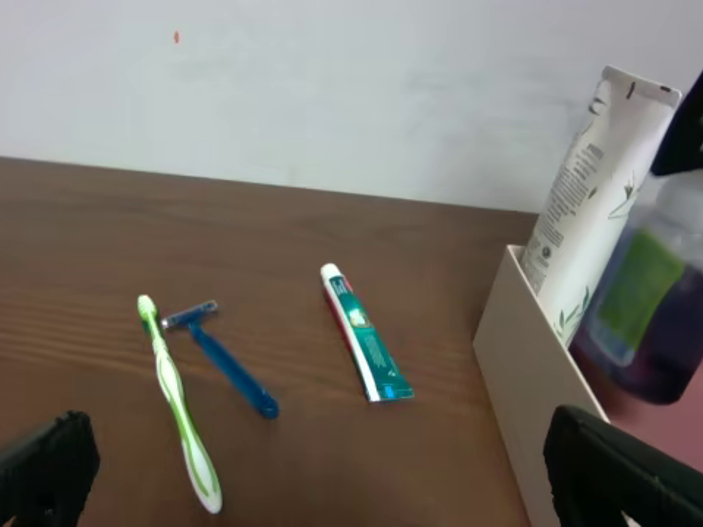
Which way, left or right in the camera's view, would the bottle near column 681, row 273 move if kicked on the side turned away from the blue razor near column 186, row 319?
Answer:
left
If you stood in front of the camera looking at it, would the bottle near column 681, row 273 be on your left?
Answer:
yes
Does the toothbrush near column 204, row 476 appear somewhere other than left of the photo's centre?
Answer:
no
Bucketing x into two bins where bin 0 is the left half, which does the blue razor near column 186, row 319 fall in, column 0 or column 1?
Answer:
column 0
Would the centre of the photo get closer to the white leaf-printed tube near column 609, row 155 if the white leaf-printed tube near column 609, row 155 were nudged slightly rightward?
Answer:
no
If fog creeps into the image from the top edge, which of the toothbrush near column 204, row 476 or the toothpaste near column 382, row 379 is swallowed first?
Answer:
the toothpaste
